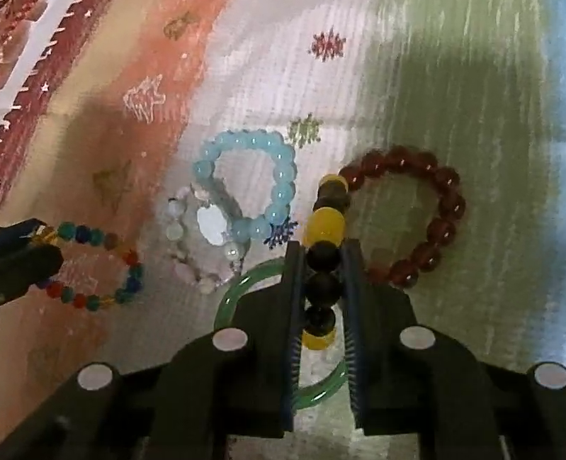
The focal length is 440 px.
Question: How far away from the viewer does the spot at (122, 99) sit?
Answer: About 31.1 cm

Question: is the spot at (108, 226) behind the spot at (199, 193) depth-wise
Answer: Yes

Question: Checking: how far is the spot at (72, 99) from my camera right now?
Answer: About 34.2 cm

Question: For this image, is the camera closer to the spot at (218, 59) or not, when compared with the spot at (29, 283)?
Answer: No

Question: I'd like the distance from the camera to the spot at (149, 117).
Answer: About 29.1 cm

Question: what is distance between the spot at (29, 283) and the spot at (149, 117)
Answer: About 15.5 cm

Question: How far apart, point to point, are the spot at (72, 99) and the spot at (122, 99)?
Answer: About 7.1 cm

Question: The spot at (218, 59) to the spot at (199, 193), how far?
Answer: About 10.5 cm

